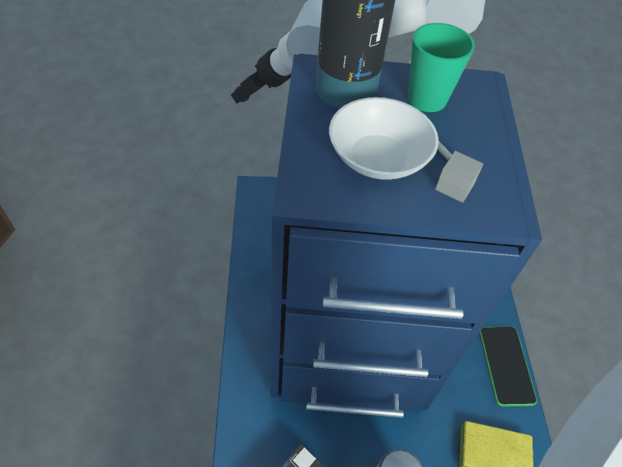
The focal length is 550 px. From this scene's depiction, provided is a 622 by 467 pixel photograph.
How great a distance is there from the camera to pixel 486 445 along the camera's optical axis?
2.954 feet

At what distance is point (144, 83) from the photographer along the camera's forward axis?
239.3cm

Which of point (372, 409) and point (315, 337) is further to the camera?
point (372, 409)

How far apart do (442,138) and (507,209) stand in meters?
0.115

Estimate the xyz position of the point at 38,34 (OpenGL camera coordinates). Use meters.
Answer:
(-1.253, 0.913, -2.550)

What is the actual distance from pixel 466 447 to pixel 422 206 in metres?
0.512

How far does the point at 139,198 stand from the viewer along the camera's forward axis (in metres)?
2.018

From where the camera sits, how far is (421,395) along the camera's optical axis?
88.2 centimetres

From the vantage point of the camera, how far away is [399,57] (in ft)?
8.570

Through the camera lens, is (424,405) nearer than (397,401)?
No

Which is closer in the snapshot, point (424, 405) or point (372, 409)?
point (372, 409)

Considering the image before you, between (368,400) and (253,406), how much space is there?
0.198 m

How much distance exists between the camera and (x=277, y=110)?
2.345 meters

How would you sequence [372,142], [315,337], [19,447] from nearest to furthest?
[372,142] → [315,337] → [19,447]

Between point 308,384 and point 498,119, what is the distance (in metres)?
0.488

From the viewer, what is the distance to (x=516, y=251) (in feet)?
1.855

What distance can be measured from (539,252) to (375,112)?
1565 mm

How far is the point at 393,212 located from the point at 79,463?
4.296ft

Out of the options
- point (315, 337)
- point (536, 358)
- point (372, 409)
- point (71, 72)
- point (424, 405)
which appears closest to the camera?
point (315, 337)

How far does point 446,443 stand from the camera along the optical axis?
0.932 meters

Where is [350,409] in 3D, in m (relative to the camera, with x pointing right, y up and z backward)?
(0.061, -0.273, -0.861)

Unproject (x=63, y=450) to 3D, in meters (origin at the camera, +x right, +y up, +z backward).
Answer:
(-0.666, -0.583, -1.492)

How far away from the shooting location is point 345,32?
1.888 ft
